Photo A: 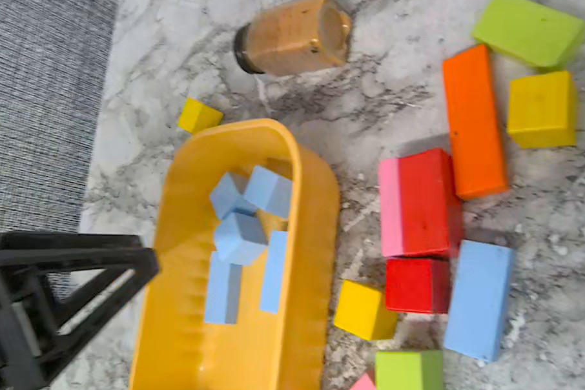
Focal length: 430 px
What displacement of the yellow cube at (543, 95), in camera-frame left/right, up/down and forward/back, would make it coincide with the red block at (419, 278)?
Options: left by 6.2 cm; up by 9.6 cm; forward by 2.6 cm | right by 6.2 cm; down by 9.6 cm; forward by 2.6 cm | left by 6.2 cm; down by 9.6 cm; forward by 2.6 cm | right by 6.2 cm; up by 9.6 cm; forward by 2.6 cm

left by 6.2 cm; down by 9.6 cm; forward by 2.6 cm

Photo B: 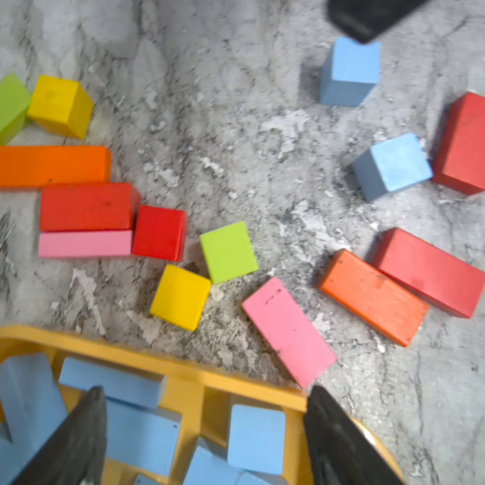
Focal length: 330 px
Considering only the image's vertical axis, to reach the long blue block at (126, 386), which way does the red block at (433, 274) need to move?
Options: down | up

down

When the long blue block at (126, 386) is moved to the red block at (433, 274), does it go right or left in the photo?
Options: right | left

right

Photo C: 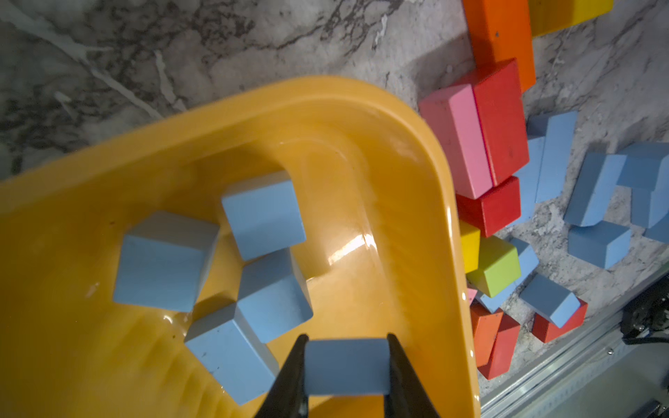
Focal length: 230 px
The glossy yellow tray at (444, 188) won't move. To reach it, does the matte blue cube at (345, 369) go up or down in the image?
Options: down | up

up

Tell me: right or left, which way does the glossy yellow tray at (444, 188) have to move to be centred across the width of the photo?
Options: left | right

left

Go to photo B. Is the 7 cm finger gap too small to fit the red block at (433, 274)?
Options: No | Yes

No

